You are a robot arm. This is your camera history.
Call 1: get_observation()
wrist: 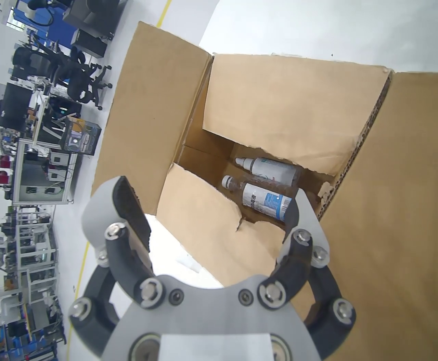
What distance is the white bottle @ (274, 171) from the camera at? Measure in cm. 31.3
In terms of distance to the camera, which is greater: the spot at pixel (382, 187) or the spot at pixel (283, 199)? spot at pixel (283, 199)
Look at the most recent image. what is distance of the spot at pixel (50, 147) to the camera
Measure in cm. 244.3
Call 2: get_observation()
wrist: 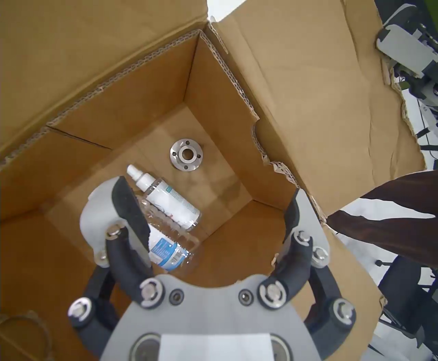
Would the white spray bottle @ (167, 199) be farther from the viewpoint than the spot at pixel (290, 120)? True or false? True
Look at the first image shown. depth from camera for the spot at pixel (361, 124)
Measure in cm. 14.9
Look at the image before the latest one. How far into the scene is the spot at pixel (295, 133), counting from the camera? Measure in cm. 20.1
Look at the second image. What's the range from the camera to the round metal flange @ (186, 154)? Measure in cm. 27.6
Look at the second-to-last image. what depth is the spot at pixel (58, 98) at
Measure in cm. 291.2
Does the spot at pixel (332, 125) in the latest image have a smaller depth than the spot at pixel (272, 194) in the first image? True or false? True
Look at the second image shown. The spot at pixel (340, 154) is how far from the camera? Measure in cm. 17.0
